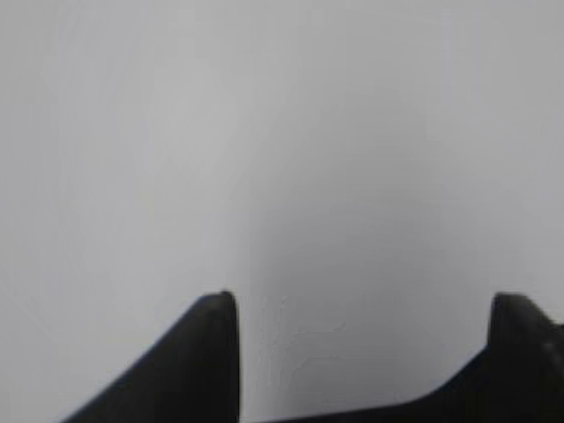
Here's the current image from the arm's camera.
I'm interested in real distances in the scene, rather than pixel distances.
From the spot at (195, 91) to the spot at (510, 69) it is 14.2 cm.
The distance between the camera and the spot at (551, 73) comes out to 32.2 cm.
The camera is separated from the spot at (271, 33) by 32.3 cm.
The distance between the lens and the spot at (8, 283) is 32.1 cm.
